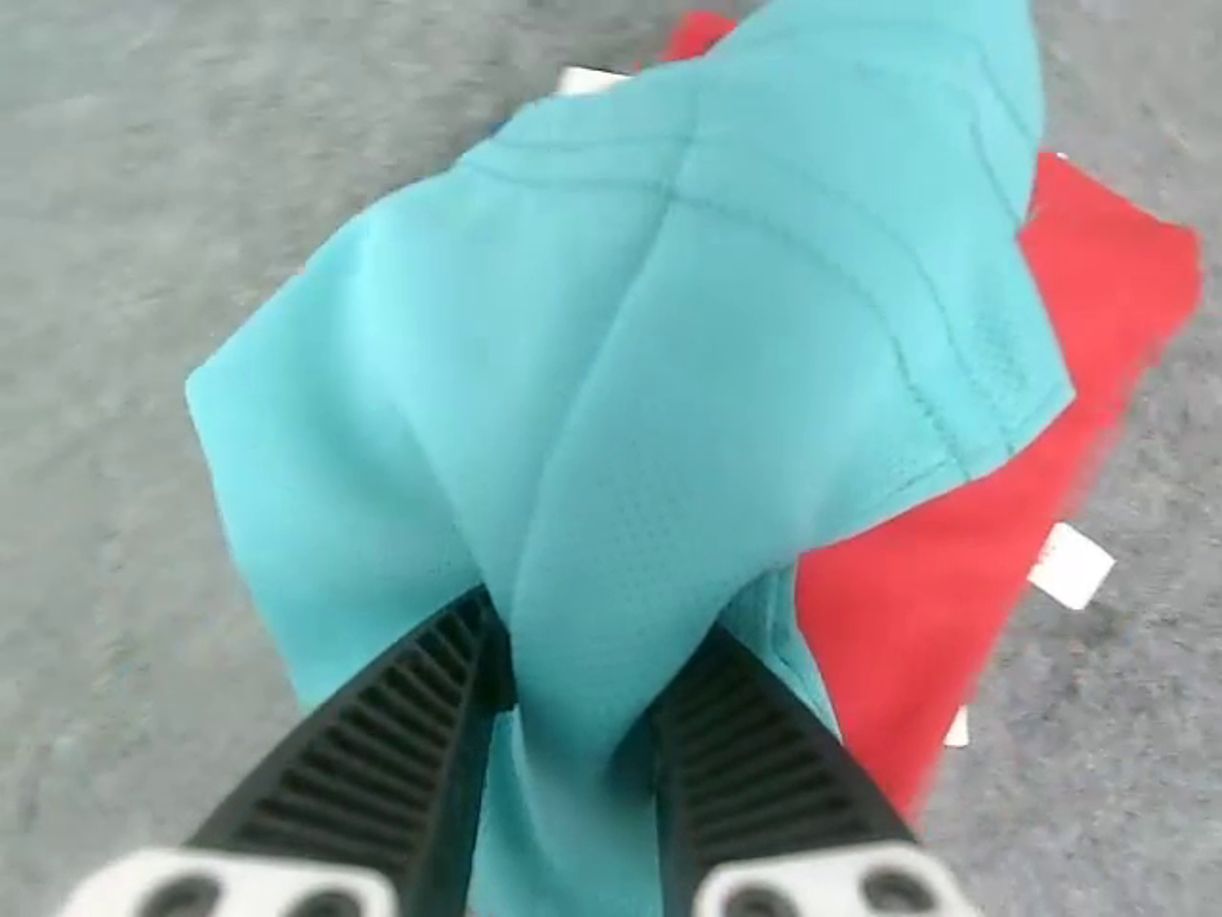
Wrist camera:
**Question:** How wide should I open the fingers to get around the small white tag at pixel (1072, 568)?
**Answer:** 14 mm

